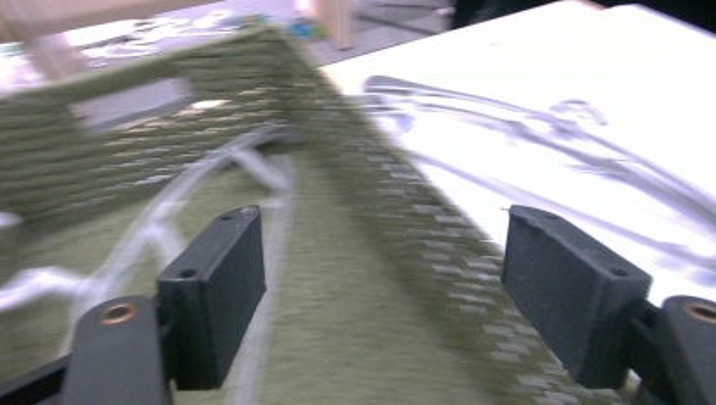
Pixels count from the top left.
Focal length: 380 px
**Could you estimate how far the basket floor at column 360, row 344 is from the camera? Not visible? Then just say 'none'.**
Close to 25.8 centimeters.

